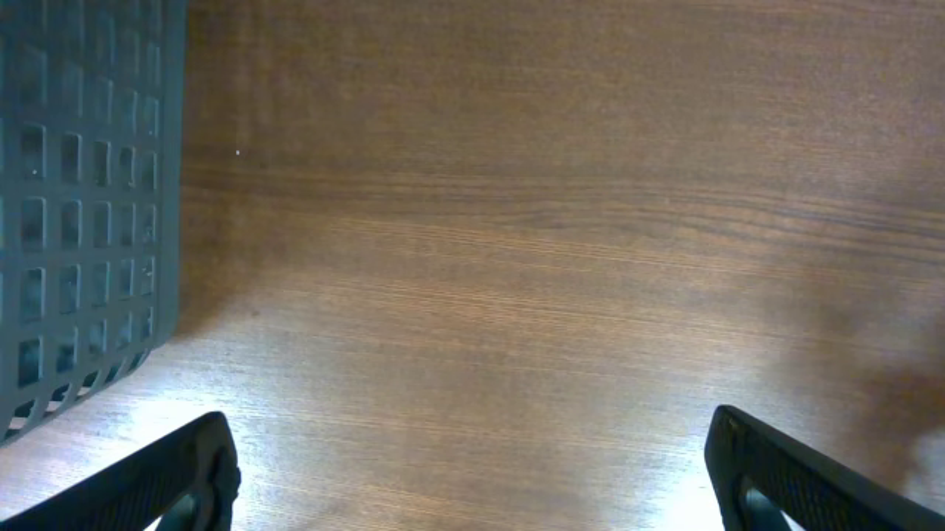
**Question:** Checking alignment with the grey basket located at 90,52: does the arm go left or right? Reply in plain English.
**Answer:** Compared with the jaws, the grey basket located at 90,52 is off to the left.

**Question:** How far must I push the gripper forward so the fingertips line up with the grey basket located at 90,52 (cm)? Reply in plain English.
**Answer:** In the pointing direction, the distance still to close between the jaws and the grey basket located at 90,52 is 22.4 centimeters.

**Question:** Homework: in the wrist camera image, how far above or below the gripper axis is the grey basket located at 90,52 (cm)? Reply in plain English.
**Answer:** In the gripper's frame, the grey basket located at 90,52's up/down displacement from the approach line is 6.3 centimeters up.

